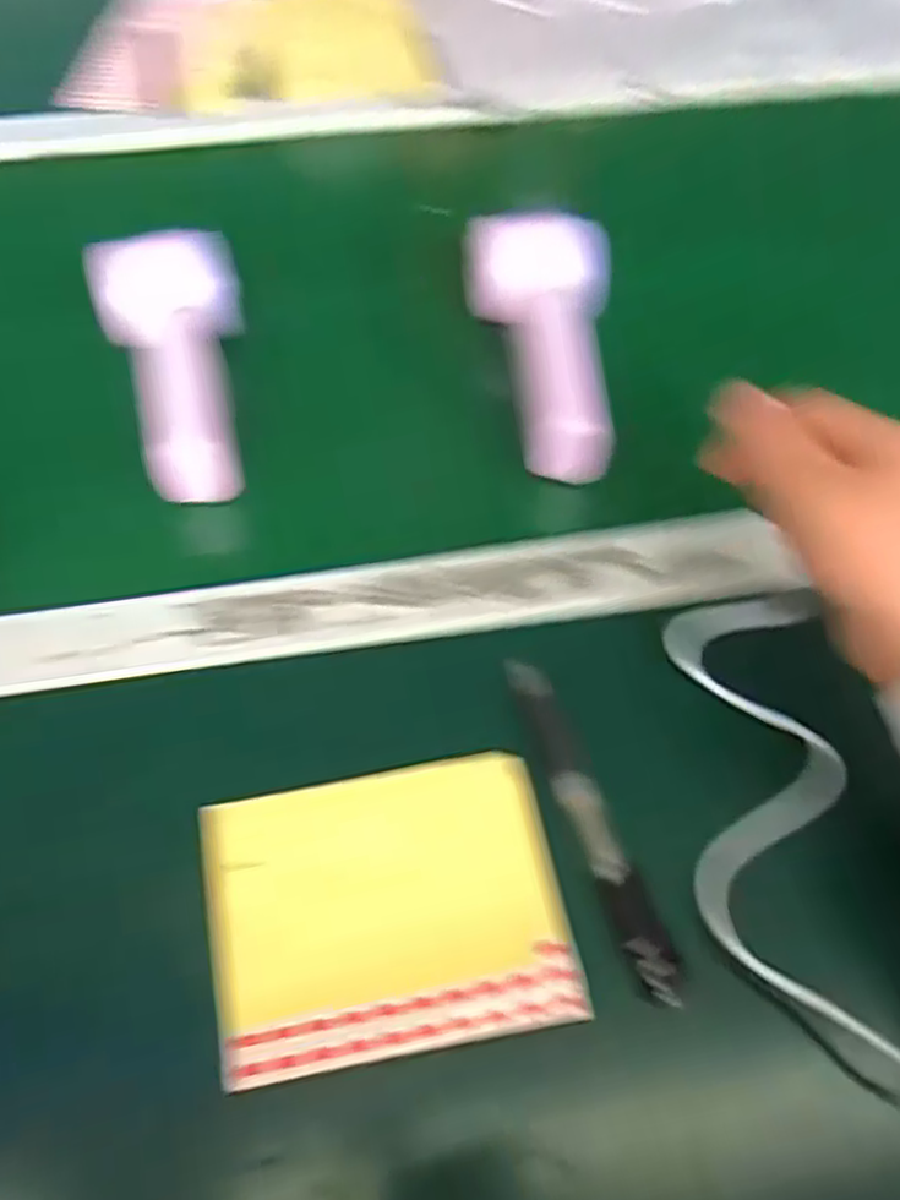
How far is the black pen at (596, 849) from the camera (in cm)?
34.3
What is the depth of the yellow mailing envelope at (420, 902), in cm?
32.9
